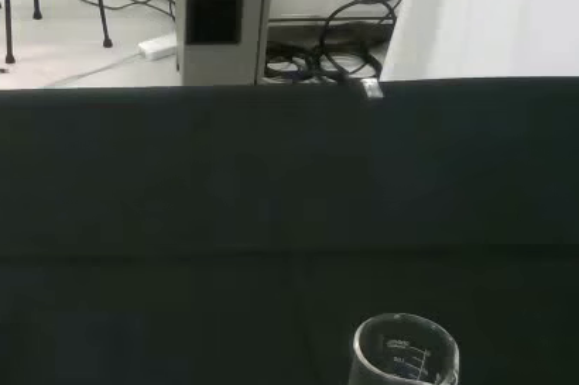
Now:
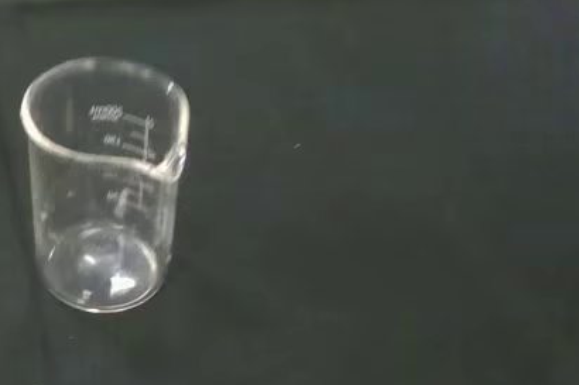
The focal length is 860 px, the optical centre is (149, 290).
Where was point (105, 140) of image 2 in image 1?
[394, 359]
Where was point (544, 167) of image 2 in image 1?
out of view
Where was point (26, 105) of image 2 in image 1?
[357, 338]
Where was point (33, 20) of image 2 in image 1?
[323, 260]
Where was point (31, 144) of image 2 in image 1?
[356, 363]
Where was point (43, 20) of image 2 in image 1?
[330, 261]
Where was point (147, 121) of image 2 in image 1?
[425, 352]
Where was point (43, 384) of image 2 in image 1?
out of view
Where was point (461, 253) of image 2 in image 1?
out of view
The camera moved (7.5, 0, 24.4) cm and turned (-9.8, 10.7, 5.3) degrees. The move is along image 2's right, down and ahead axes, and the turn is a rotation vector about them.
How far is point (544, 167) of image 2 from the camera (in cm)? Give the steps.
Match in image 1: out of view, so can't triangulate
Depth ~ 49.6 cm
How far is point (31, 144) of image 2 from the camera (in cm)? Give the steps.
Match in image 1: (356, 363)
Lens distortion: small
Corrected for the turn = (356, 363) rotated by (9.8, -10.7, -5.3) degrees = (191, 204)
Disparity in x = 191 - 31 = 160 px
Pixels from centre = 191 - 149 = 42 px
Depth = (focal length * move right - pixels from centre * move ahead) / disparity = (860 * 7.5 - 42 * 24.4) / 160 = (6450 - 1024.8) / 160 = 5425.2 / 160 = 33.9 cm
